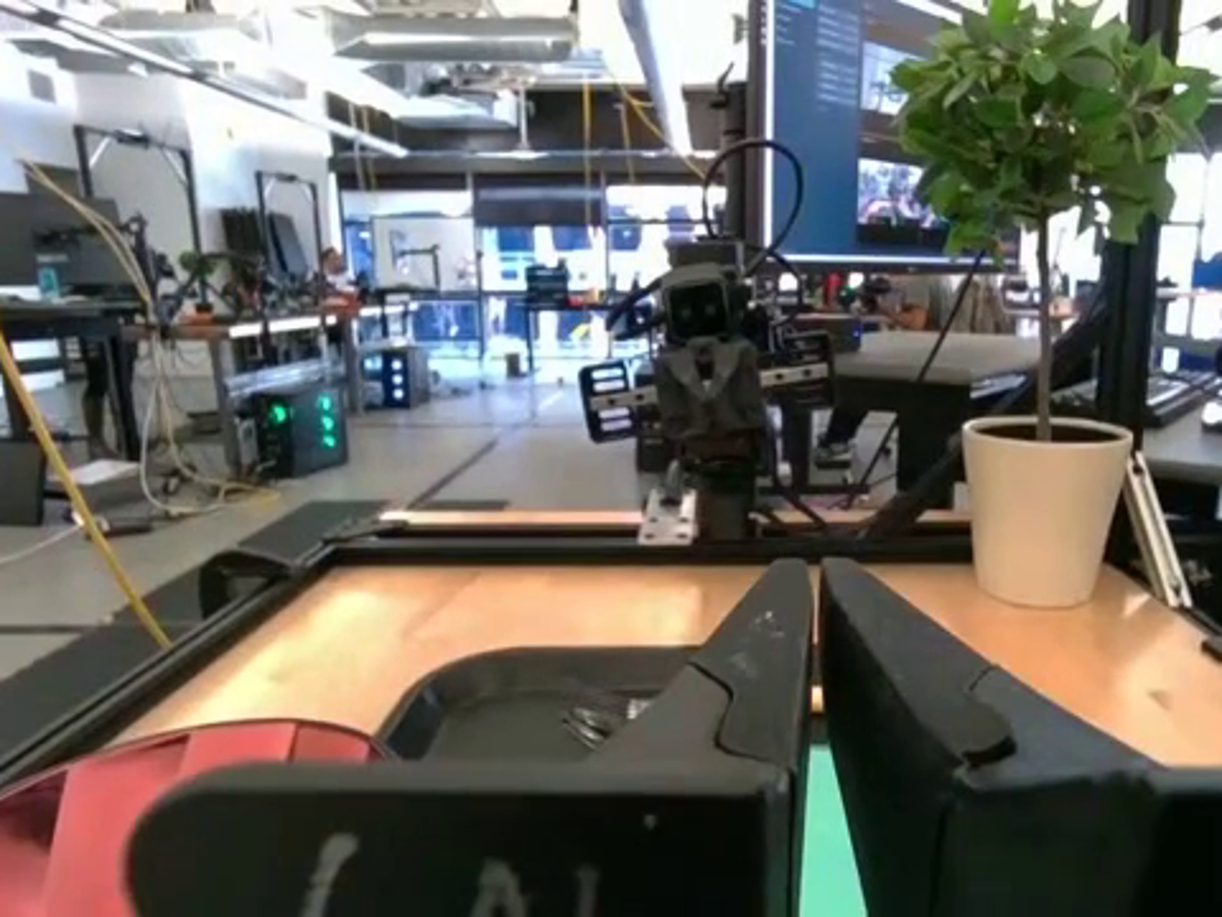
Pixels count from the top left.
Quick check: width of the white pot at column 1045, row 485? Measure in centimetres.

10.7

